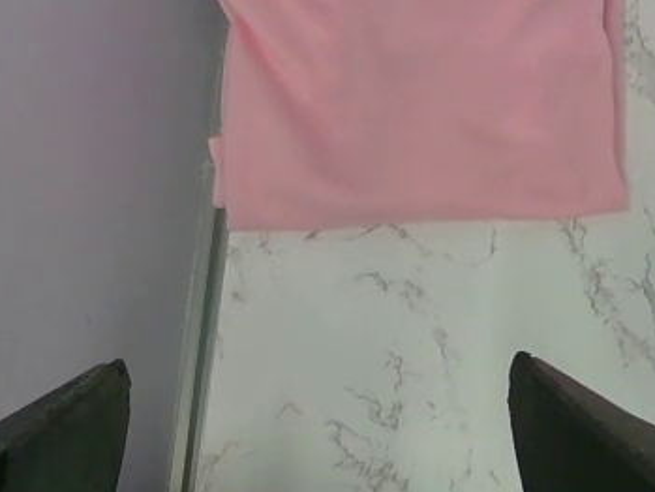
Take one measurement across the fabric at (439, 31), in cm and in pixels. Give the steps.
Actual span: about 20.9 cm
Opposite edges: (228, 41), (622, 23)
Apparent span = sqrt((622 - 228)^2 + (41 - 23)^2) = 394 px
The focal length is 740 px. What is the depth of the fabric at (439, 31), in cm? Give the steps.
Distance from the camera = focal length * actual span / apparent span = 740 * 20.9 / 394 = 39.3 cm
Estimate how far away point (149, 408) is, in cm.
45.9
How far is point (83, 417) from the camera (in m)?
0.122
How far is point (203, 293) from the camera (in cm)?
46.5
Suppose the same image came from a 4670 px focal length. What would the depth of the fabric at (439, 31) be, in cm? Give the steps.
Distance from the camera = focal length * actual span / apparent span = 4670 * 20.9 / 394 = 247.7 cm
